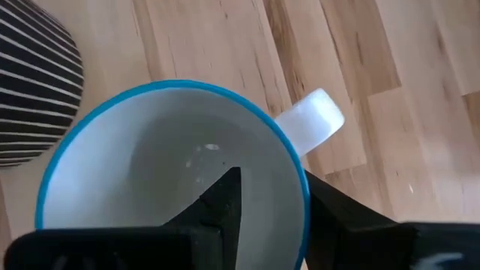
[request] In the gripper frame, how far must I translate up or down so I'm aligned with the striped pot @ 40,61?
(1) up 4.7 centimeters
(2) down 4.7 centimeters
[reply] (1)
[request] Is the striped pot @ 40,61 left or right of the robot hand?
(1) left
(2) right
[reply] (1)
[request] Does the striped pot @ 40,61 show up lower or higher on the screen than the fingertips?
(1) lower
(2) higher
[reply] (2)
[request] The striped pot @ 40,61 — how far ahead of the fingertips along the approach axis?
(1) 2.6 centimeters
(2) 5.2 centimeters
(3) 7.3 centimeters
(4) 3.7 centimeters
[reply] (2)
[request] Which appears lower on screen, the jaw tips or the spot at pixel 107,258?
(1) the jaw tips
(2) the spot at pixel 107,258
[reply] (2)
